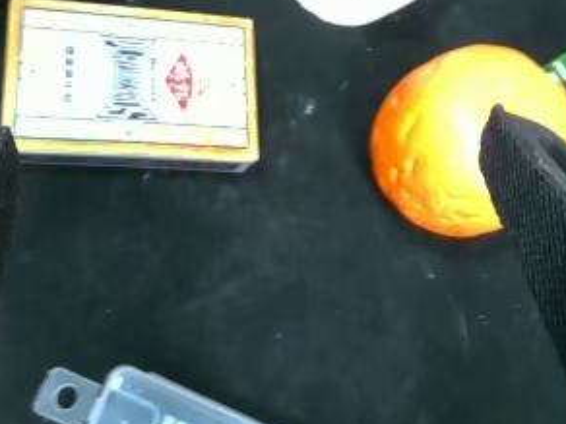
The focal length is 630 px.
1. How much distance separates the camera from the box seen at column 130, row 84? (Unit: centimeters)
24 cm.
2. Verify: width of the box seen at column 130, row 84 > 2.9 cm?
Yes
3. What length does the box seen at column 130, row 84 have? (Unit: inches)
About 4 in, I think.
